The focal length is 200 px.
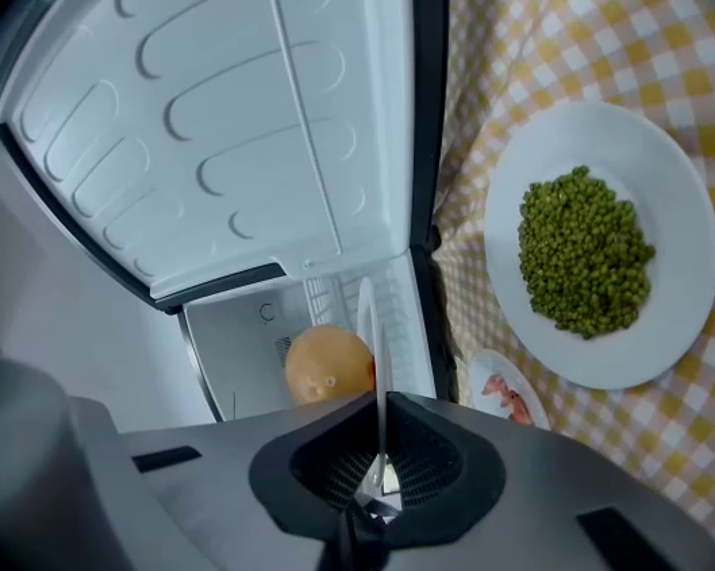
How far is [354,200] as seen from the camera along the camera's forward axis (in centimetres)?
20.1

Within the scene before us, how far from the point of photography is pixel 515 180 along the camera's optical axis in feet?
0.336

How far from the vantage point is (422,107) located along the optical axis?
0.119m

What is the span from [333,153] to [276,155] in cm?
4.9

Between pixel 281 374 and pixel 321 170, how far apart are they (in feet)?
1.783

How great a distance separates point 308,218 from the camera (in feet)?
0.698

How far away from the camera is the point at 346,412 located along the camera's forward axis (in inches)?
3.37

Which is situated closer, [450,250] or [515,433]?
[515,433]

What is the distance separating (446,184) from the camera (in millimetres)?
200

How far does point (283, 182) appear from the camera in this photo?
17.8 centimetres

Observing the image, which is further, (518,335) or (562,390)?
(518,335)

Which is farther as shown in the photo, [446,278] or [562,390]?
[446,278]

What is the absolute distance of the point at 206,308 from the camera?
14.43 inches

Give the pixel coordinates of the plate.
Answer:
(365, 317)

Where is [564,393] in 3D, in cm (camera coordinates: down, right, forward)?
(7.3, 13.7, 8.6)

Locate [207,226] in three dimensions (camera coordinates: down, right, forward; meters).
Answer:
(-0.065, -0.164, 0.197)

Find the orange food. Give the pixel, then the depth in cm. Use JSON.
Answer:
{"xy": [325, 365], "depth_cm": 11.3}

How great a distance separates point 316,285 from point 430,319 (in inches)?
9.42

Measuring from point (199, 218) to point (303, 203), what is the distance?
0.375 feet
